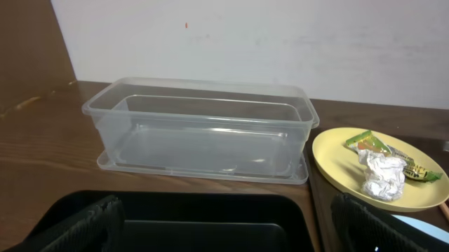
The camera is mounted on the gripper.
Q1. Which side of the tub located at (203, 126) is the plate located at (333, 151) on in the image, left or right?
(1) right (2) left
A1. (1) right

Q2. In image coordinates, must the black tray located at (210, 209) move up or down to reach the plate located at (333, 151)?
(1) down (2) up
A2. (2) up

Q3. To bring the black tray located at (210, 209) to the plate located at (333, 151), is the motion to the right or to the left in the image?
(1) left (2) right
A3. (2) right

